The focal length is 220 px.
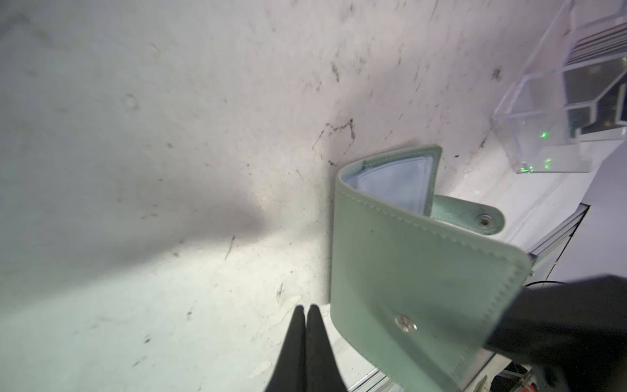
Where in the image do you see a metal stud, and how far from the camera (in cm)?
(405, 323), 10.0 cm

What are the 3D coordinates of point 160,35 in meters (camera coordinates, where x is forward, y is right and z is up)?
(0.064, -0.043, 0.043)

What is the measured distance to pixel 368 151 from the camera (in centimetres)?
11.5

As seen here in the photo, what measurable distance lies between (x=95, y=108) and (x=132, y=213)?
33 millimetres

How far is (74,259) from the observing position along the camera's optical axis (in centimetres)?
7.7

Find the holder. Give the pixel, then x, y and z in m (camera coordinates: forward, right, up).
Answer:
(406, 271), at (0.092, 0.042, -0.031)

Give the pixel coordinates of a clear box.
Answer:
(549, 111)

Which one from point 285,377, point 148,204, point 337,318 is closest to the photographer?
point 285,377

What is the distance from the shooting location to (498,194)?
206 mm

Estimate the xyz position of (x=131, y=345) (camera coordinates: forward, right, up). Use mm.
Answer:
(100, -80, -65)

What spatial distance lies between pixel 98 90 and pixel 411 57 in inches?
4.82

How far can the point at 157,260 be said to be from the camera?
0.089 metres

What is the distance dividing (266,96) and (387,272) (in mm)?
87

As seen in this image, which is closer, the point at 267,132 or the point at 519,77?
the point at 267,132

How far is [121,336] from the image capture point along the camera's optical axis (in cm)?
9.6

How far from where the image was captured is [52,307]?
79 millimetres

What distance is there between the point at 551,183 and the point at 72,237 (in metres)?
0.415

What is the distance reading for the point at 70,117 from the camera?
62 mm

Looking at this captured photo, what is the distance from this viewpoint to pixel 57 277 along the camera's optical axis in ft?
0.251
